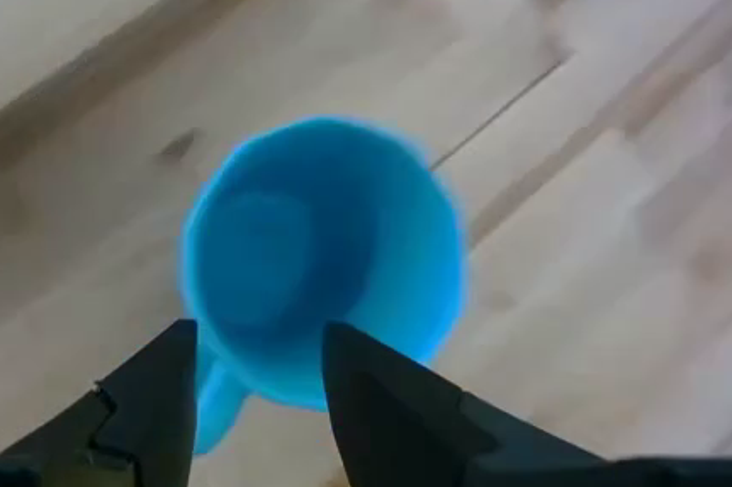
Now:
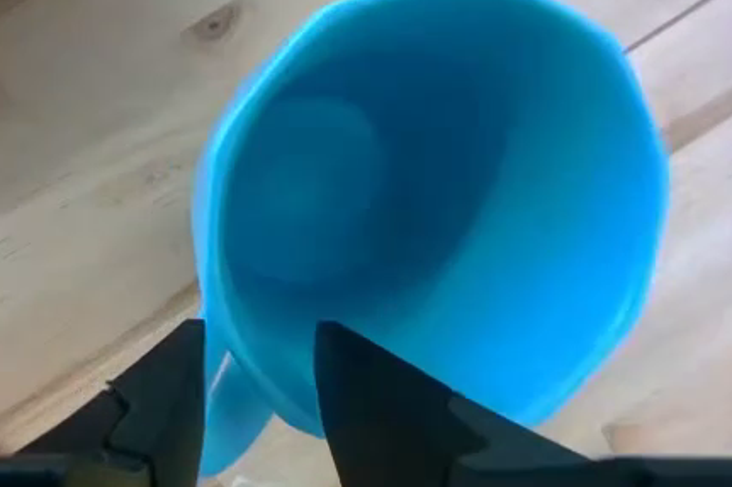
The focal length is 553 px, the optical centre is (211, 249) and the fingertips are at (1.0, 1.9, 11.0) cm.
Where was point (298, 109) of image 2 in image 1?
[245, 200]
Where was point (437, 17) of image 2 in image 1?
[312, 141]
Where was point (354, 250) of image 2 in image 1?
[297, 298]
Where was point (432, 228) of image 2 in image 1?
[346, 274]
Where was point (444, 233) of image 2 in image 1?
[354, 276]
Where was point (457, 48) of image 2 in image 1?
[331, 155]
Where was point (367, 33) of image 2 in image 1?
[276, 153]
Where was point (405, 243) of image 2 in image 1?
[331, 288]
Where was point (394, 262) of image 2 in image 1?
[326, 302]
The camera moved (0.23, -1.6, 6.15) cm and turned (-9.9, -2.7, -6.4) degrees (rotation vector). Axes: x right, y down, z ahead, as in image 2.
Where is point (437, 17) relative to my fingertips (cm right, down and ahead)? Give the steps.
Same point in image 1: (312, 141)
Lens distortion: small
Without the rotation = (312, 141) rotated by (9.9, 2.7, 6.4) degrees = (363, 50)
Shift in x = 363 - 437 = -74 px
Pixels from centre = 363 - 211 = 152 px
Depth = (focal length * move right - pixels from centre * move ahead) / shift = (553 * 0.23 - 152 * 6.15) / (-74) = (127.19 - 934.8) / (-74) = -807.61 / (-74) = 10.9 cm
Right of the camera = (x - centre x) * depth / focal length = (437 - 211) * 10.9 / 553 = 4.5 cm
Down from the camera = (y - centre y) * depth / focal length = (17 - 249) * 10.9 / 553 = -4.6 cm
From the fingertips = (right, down, depth) - fingertips = (4.5, -4.6, 10.9) - (1.0, 1.9, 11.0) = (3.5, -6.5, -0.1) cm
Is that point where the fingertips would close? no
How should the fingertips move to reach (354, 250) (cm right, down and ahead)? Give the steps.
Same point in image 1: (297, 298)
Lens distortion: small
Without the rotation = (297, 298) rotated by (9.9, 2.7, 6.4) degrees = (323, 213)
Shift in y = 213 - 250 = -37 px
Pixels from centre = 213 - 249 = -36 px
Depth = (focal length * move down - pixels from centre * move ahead) / shift = (553 * (-1.6) - (-36) * 6.15) / (-37) = (-884.8 - (-221.4)) / (-37) = -663.4 / (-37) = 17.9 cm
Right of the camera = (x - centre x) * depth / focal length = (354 - 211) * 17.9 / 553 = 4.6 cm
Down from the camera = (y - centre y) * depth / focal length = (250 - 249) * 17.9 / 553 = 0.0 cm
From the fingertips = (right, down, depth) - fingertips = (4.6, 0.0, 17.9) - (1.0, 1.9, 11.0) = (3.6, -1.9, 6.9) cm
Is that point where the fingertips would close? no
